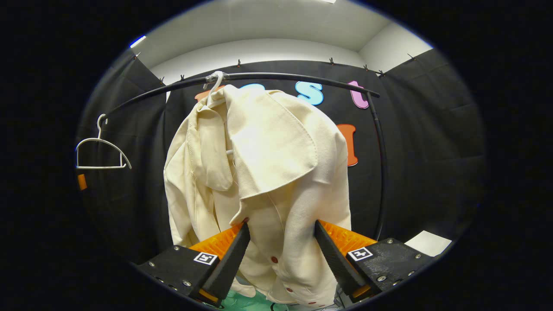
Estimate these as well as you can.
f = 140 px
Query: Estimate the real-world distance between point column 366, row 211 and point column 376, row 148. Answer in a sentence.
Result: The real-world distance between point column 366, row 211 and point column 376, row 148 is approximately 55.2 centimeters.
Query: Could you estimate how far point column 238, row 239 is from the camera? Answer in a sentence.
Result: Point column 238, row 239 is at a depth of 10.5 centimeters.
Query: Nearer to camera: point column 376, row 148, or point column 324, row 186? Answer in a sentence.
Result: Comparing point column 376, row 148 and point column 324, row 186, the smaller distance from the camera belongs to point column 324, row 186.
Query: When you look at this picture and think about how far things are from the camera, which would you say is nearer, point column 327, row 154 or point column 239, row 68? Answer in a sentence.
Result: Of point column 327, row 154 and point column 239, row 68, the lower depth value goes to point column 327, row 154.
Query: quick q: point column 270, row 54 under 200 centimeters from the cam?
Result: yes
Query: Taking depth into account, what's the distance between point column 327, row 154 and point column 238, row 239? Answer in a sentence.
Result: distance from point column 327, row 154 to point column 238, row 239 is roughly 12.5 centimeters
